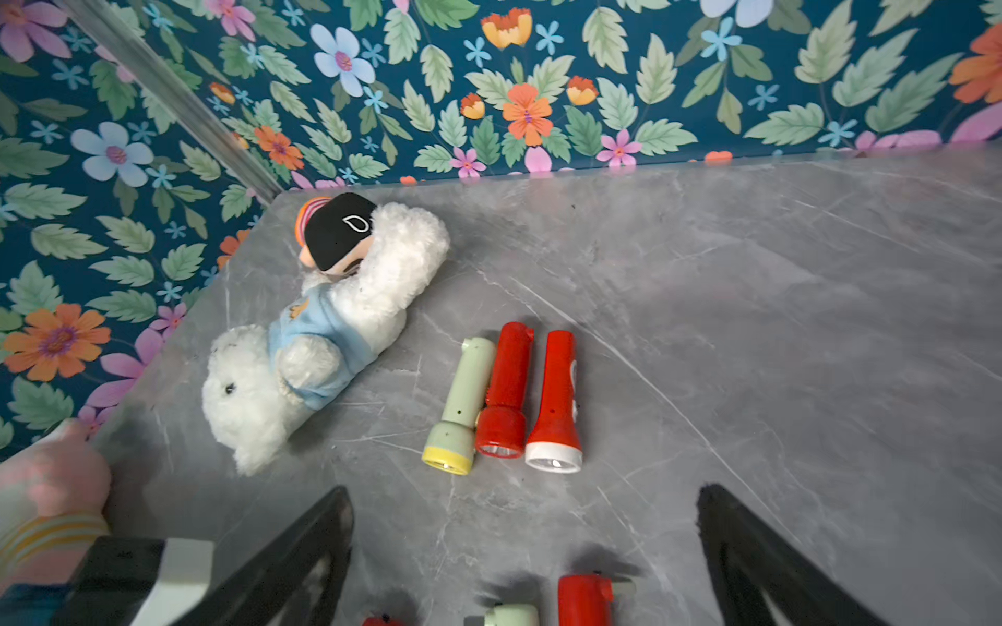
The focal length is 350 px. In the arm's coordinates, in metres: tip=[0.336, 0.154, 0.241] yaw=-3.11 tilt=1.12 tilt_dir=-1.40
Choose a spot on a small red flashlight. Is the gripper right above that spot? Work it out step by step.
Small red flashlight: pixel (586, 592)
Going straight down, the gripper lands at: (599, 558)
Gap right in the image ≈ -0.009 m
Gap up in the image ≈ -0.020 m
Image right, in the arm's axes = (cos(yaw), sin(yaw)) = (cos(-3.11), sin(-3.11)) = (-1.000, -0.032)
Image up, in the arm's axes = (-sin(yaw), cos(yaw)) = (0.032, -1.000)
Move = gap right * image right + gap up * image up = -0.009 * (-1.000, -0.032) + (-0.020) * (0.032, -1.000) = (0.008, 0.020) m
Goal = tip + move = (0.336, 0.154) + (0.008, 0.020) = (0.344, 0.174) m
Length of the move = sqrt(0.008^2 + 0.020^2) = 0.022 m
Lined up (within 0.02 m)? 0.022 >= 0.02, so no
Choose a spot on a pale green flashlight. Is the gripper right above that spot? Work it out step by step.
Pale green flashlight: pixel (446, 455)
Going straight down, the gripper lands at: (599, 558)
Gap right in the image ≈ -0.117 m
Gap up in the image ≈ 0.067 m
Image right, in the arm's axes = (cos(yaw), sin(yaw)) = (cos(-3.11), sin(-3.11)) = (-1.000, -0.032)
Image up, in the arm's axes = (-sin(yaw), cos(yaw)) = (0.032, -1.000)
Move = gap right * image right + gap up * image up = -0.117 * (-1.000, -0.032) + 0.067 * (0.032, -1.000) = (0.119, -0.063) m
Goal = tip + move = (0.336, 0.154) + (0.119, -0.063) = (0.455, 0.091) m
Length of the move = sqrt(0.119^2 + (-0.063)^2) = 0.135 m
Lined up (within 0.02 m)? 0.135 >= 0.02, so no
